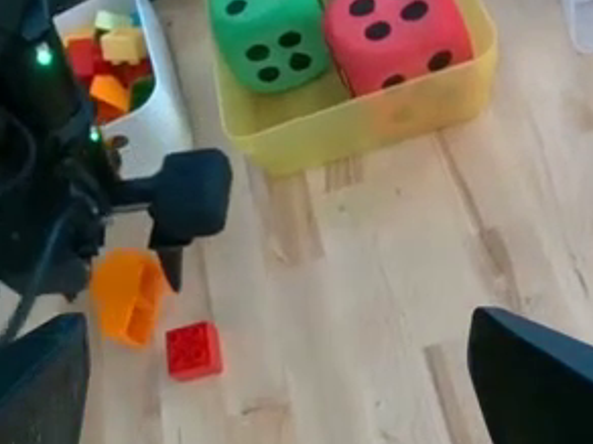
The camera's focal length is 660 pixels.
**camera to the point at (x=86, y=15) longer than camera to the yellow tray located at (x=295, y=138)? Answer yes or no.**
Yes.

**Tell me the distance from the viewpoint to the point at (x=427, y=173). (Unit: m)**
About 0.469 m from the camera.

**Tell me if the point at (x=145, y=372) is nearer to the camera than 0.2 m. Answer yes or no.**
No.

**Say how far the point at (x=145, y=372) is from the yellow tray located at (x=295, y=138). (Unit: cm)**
It comes to 19.4 cm.

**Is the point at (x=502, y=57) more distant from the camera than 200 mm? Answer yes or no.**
Yes.

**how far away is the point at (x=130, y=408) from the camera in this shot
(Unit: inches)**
Somewhere near 17.6 in.

